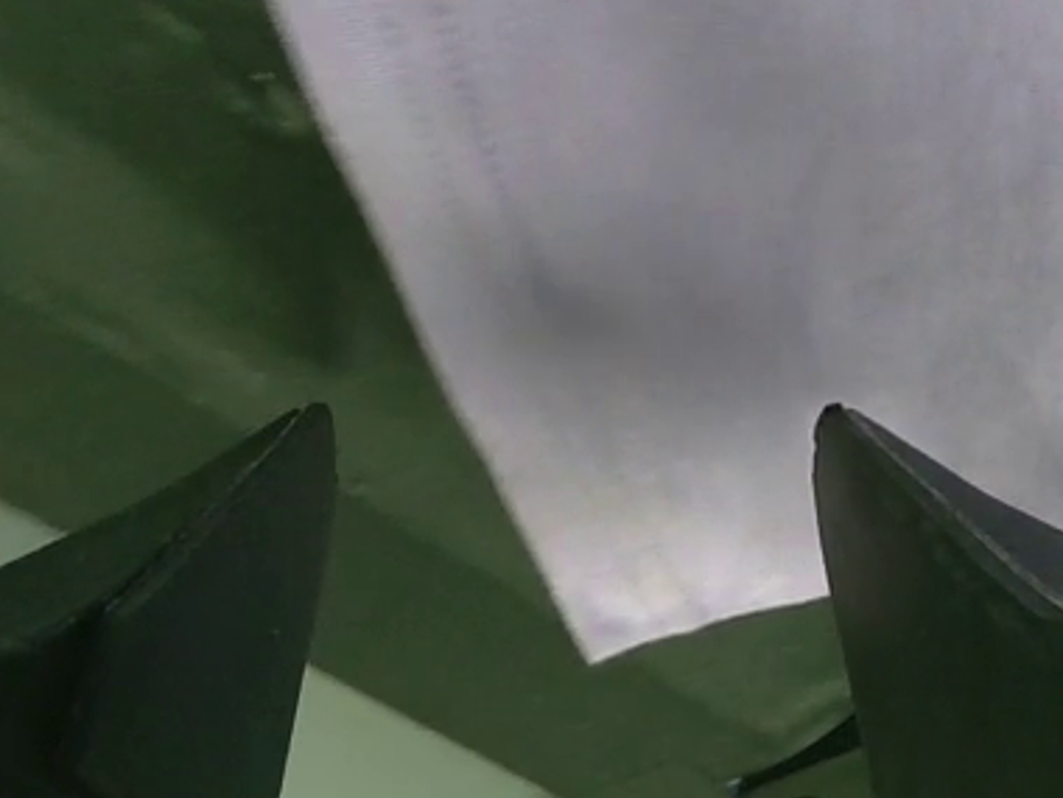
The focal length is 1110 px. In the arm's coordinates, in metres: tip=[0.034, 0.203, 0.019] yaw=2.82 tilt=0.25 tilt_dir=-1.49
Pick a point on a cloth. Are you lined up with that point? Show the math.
Cloth: pixel (910, 18)
Going straight down, the gripper lands at: (581, 368)
Error right in the image ≈ 0.037 m
Error up in the image ≈ 0.054 m
Image right, in the arm's axes = (cos(yaw), sin(yaw)) = (cos(2.82), sin(2.82)) = (-0.949, 0.316)
Image up, in the arm's axes = (-sin(yaw), cos(yaw)) = (-0.316, -0.949)
Move = error right × image right + error up × image up = 0.037 × (-0.949, 0.316) + 0.054 × (-0.316, -0.949) = (-0.052, -0.040) m
Target = tip + move = (0.034, 0.203) + (-0.052, -0.040) = (-0.018, 0.163) m
Distance to move = √((-0.052)² + (-0.040)²) = 0.066 m
Lined up (within 0.02 m)? 0.066 ≥ 0.02, so no
